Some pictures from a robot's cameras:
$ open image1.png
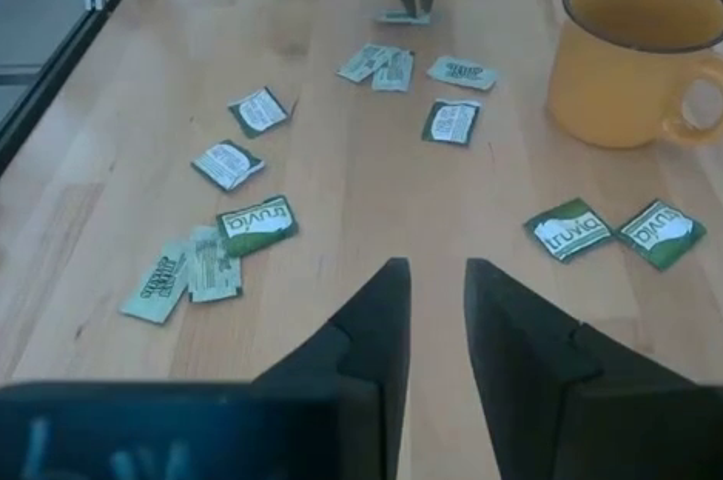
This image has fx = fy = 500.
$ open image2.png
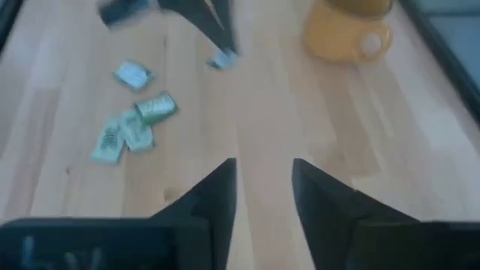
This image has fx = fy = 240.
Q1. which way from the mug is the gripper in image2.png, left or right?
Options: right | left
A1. left

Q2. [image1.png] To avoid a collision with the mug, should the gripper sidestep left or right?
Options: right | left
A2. left

